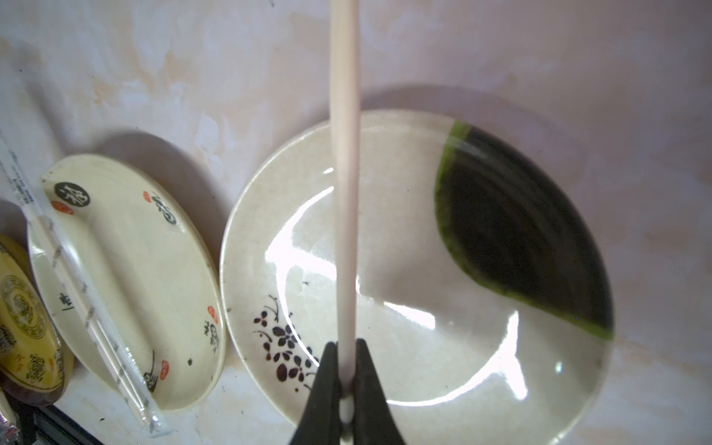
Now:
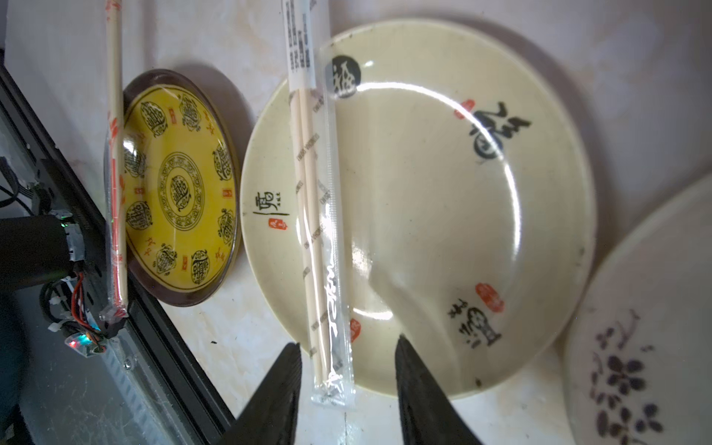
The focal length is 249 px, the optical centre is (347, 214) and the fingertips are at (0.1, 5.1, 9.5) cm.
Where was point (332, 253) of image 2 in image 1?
[110, 325]
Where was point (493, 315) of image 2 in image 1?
[216, 325]
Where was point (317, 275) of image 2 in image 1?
[104, 345]
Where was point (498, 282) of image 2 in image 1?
[213, 303]
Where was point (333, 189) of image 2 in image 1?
[90, 278]
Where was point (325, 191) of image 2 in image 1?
[82, 283]
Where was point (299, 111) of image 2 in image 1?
[40, 233]
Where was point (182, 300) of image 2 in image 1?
[46, 398]
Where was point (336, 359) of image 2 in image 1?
[143, 398]
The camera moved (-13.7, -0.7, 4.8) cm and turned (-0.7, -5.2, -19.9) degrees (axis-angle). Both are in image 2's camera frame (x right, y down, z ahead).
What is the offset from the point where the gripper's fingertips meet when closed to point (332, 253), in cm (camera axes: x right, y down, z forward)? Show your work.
In image 1: (110, 325)
Lens distortion: small
Corrected for the turn = (110, 325) rotated by (0.7, 5.2, 19.9) degrees = (130, 237)
Disparity in x = 130 - 332 = -202 px
Pixels from centre = 130 - 347 = -217 px
Depth = (focal length * move right - pixels from centre * move ahead) / disparity = (249 * (-13.7) - (-217) * 4.8) / (-202) = (-3411.3 - (-1041.6)) / (-202) = -2369.7 / (-202) = 11.7 cm
Right of the camera = (x - centre x) * depth / focal length = (332 - 347) * 11.7 / 249 = -0.7 cm
Down from the camera = (y - centre y) * depth / focal length = (253 - 214) * 11.7 / 249 = 1.8 cm
From the fingertips = (right, down, depth) - fingertips = (-0.7, 1.8, 11.7) - (0.1, 5.1, 9.5) = (-0.8, -3.3, 2.2) cm
Between the fingers? no
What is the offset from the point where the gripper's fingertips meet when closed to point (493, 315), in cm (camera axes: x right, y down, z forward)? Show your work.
In image 1: (216, 325)
Lens distortion: small
Corrected for the turn = (216, 325) rotated by (0.7, 5.2, 19.9) degrees = (216, 272)
Disparity in x = 216 - 493 = -277 px
Pixels from centre = 216 - 347 = -131 px
Depth = (focal length * move right - pixels from centre * move ahead) / disparity = (249 * (-13.7) - (-131) * 4.8) / (-277) = (-3411.3 - (-628.8)) / (-277) = -2782.5 / (-277) = 10.0 cm
Right of the camera ≈ 5.9 cm
Down from the camera ≈ 3.8 cm
From the fingertips = (right, down, depth) - fingertips = (5.9, 3.8, 10.0) - (0.1, 5.1, 9.5) = (5.8, -1.3, 0.5) cm
Between the fingers? no
